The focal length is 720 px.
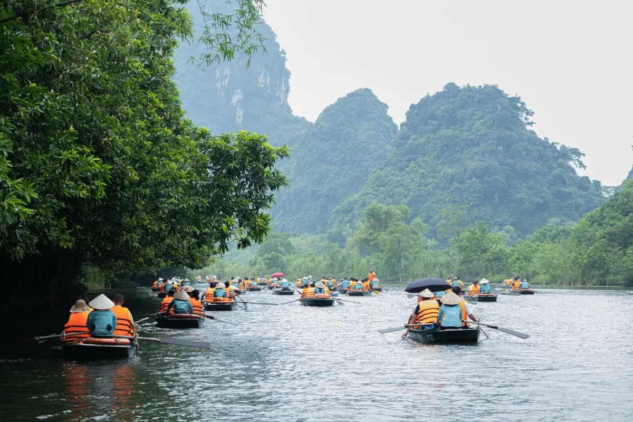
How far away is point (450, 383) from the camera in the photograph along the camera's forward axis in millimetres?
12188

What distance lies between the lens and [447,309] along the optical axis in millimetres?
17109

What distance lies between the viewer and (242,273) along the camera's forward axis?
262 ft

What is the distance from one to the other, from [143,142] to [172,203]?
2.72 meters

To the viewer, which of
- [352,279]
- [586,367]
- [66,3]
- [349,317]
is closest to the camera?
[66,3]

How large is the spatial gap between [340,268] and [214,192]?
187 ft

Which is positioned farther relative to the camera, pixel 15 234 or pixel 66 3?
pixel 15 234

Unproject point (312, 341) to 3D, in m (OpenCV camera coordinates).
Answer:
(-0.10, 3.43, 19.08)

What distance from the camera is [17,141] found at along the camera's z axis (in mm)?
11180

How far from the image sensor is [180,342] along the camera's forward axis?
1616 centimetres

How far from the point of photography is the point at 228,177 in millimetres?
19938

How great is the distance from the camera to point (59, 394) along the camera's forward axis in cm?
1073

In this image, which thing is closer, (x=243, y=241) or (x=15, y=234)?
(x=15, y=234)

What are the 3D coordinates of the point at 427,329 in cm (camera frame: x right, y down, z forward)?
(264, 284, 1725)

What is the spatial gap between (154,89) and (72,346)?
7.84 meters

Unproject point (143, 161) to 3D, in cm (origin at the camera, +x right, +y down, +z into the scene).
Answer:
(-353, -101, 1478)

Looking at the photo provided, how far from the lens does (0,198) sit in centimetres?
850

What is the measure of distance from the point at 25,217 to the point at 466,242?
195 ft

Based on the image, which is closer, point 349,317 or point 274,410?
point 274,410

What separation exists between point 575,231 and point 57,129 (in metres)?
53.7

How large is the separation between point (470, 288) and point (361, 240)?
4078cm

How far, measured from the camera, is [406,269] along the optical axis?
72250mm

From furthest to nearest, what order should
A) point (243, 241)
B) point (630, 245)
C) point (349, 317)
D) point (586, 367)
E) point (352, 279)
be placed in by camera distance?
point (630, 245), point (352, 279), point (349, 317), point (243, 241), point (586, 367)
